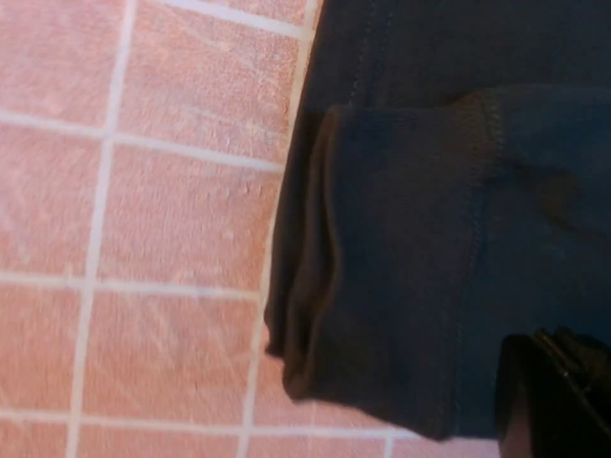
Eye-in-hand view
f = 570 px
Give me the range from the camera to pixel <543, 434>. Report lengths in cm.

8.4 cm

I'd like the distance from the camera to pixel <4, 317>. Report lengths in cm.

15.6 cm

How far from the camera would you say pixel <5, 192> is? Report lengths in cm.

15.2 cm

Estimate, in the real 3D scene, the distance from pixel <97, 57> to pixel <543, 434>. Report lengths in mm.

135 mm

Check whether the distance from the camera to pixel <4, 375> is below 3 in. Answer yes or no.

No

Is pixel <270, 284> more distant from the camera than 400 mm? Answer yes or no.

No

